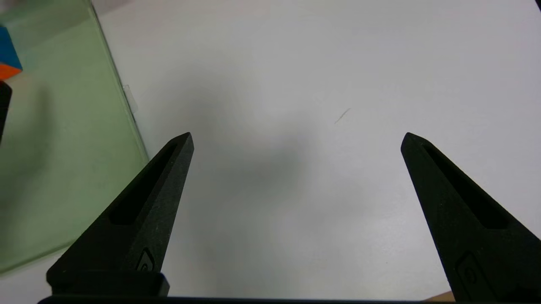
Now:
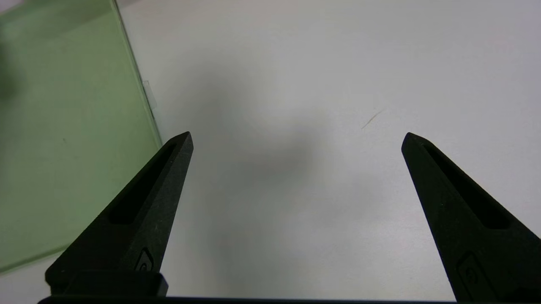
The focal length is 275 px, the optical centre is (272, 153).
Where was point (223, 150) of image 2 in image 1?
[205, 151]
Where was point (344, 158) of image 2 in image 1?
[321, 153]
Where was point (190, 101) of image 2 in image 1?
[171, 103]
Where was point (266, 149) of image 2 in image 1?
[246, 148]
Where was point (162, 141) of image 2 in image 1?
[146, 143]
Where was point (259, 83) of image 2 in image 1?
[238, 84]
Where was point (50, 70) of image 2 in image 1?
[29, 78]
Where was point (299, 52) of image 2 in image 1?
[275, 54]
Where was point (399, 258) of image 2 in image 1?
[378, 246]
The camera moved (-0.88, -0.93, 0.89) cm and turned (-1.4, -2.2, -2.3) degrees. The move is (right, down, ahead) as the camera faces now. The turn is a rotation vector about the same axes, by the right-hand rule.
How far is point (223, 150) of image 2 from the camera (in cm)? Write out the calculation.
Match in image 1: (205, 151)
Lens distortion: small
With the camera's turn undone = (205, 151) rotated by (1.4, 2.2, 2.3) degrees = (216, 142)
Disparity in y = 142 - 150 = -8 px, too small to triangulate
Estimated depth ≈ 27.3 cm
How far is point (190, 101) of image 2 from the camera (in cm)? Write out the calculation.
Match in image 1: (171, 103)
Lens distortion: small
With the camera's turn undone = (171, 103) rotated by (1.4, 2.2, 2.3) degrees = (185, 93)
Disparity in y = 93 - 101 = -8 px, too small to triangulate
Estimated depth ≈ 28.0 cm
